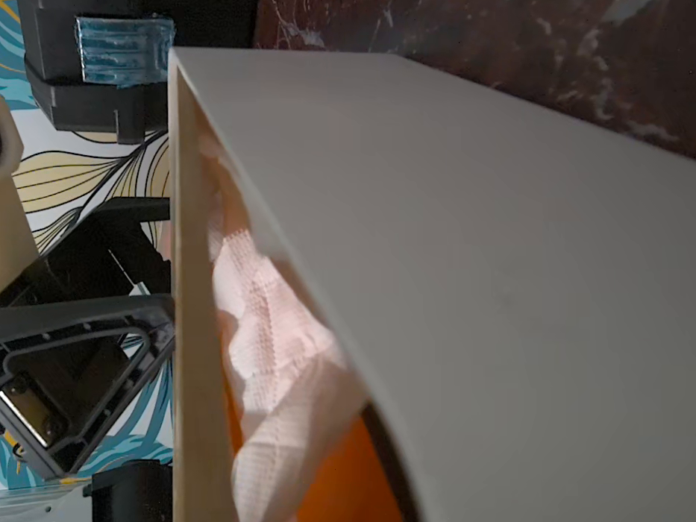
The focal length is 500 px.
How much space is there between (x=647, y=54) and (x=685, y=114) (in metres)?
0.016

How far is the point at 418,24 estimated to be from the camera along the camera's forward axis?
0.215m

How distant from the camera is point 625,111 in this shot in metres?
0.147

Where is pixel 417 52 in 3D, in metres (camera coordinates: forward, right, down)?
(0.217, 0.023, -0.076)

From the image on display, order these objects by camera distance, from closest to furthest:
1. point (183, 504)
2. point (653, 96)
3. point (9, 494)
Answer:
point (183, 504) → point (653, 96) → point (9, 494)

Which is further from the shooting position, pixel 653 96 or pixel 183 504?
pixel 653 96

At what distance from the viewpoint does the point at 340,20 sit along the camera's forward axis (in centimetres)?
27.4

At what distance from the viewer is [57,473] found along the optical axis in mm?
167

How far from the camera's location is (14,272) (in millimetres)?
207

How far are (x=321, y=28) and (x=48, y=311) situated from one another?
21.1 centimetres

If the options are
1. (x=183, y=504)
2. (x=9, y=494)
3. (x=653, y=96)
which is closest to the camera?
(x=183, y=504)

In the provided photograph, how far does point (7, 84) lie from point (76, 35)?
266 mm

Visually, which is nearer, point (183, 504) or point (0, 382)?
point (183, 504)

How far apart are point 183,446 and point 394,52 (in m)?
0.194

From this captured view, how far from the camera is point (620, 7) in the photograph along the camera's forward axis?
0.147 meters

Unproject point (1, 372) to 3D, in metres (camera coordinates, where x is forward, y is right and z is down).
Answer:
(0.152, -0.122, 0.037)

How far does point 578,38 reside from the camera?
156 millimetres

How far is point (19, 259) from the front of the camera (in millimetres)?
209

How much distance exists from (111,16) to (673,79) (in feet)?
1.098

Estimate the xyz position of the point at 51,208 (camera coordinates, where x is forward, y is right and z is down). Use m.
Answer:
(0.573, -0.377, -0.066)

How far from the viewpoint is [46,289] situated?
0.206 meters

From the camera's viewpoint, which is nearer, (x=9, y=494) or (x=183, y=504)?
(x=183, y=504)
